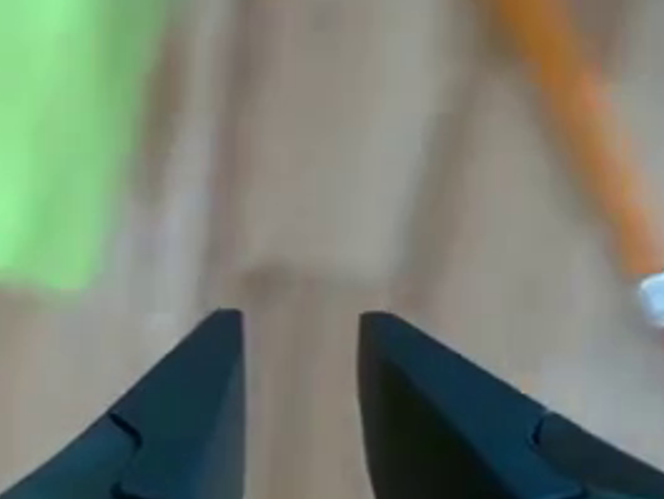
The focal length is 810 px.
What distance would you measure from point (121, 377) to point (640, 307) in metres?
0.123

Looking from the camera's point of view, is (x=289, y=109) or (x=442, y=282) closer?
(x=289, y=109)

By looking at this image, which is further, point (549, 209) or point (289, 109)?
point (549, 209)

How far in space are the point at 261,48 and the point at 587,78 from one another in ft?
0.226

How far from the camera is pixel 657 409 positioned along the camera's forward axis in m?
0.217

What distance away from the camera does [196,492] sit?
2.43 inches

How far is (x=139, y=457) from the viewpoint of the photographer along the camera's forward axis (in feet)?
0.215

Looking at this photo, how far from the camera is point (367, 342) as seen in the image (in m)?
0.101

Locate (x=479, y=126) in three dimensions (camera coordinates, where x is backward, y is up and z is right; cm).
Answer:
(-17.9, 2.7, 3.1)

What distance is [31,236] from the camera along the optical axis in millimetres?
162

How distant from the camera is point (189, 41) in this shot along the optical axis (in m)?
0.157

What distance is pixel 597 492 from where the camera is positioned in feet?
0.212

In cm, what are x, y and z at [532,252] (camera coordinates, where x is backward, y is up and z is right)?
(-19.3, 0.0, 4.5)

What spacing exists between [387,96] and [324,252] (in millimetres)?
36

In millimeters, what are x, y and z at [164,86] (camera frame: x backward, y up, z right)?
(-159, 33, -34)

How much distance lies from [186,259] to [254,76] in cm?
4.2

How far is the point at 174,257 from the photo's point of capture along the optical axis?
17.3cm

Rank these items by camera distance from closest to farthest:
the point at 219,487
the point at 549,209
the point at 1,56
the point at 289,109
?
the point at 219,487 < the point at 1,56 < the point at 289,109 < the point at 549,209

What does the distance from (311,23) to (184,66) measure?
0.027 metres

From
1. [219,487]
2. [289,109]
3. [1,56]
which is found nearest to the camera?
[219,487]

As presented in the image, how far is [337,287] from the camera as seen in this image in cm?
18.4

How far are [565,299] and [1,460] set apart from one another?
135 mm

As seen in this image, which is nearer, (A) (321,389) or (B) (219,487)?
(B) (219,487)
